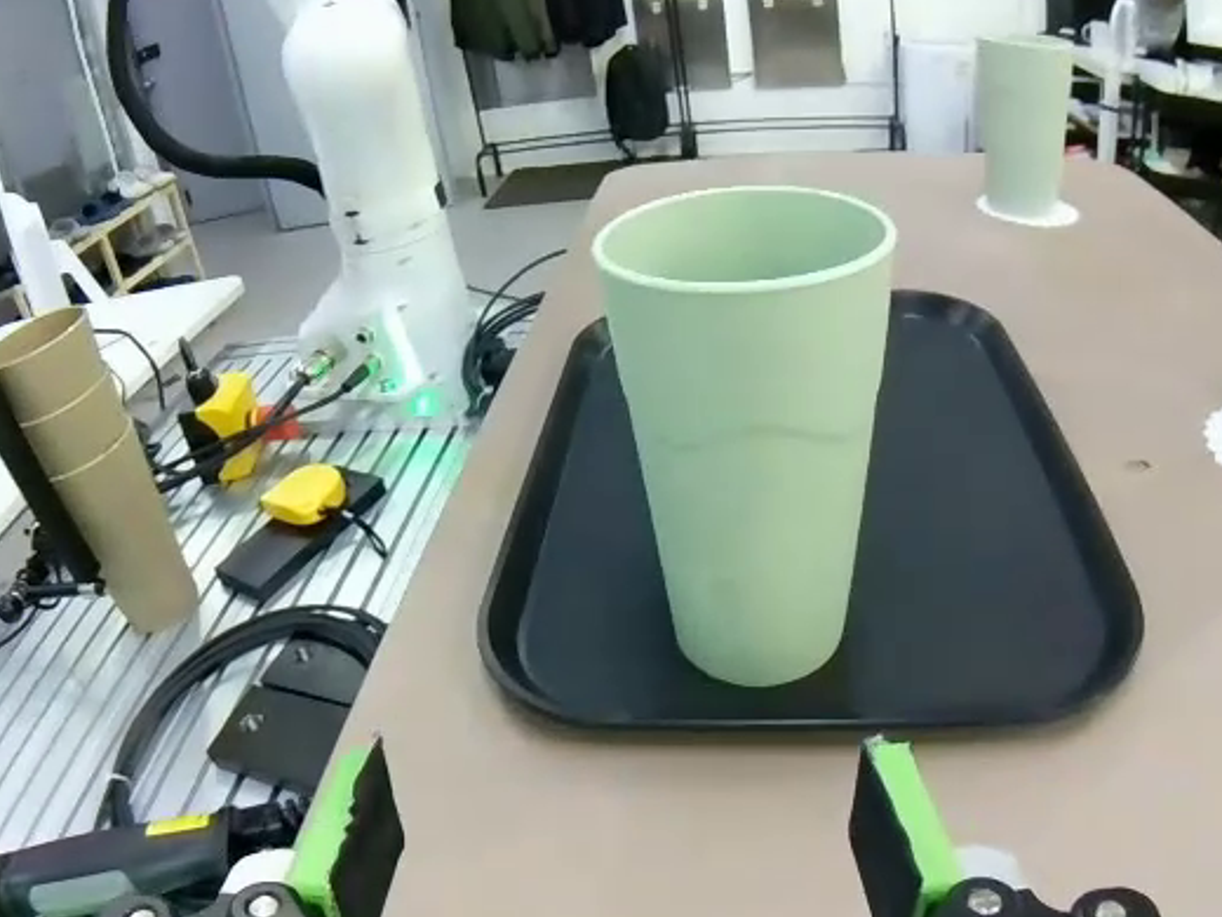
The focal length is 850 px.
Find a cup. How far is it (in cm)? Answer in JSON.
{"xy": [746, 433], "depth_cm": 23.0}
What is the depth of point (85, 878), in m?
0.379
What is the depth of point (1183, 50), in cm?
214.5
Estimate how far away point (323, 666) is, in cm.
53.4
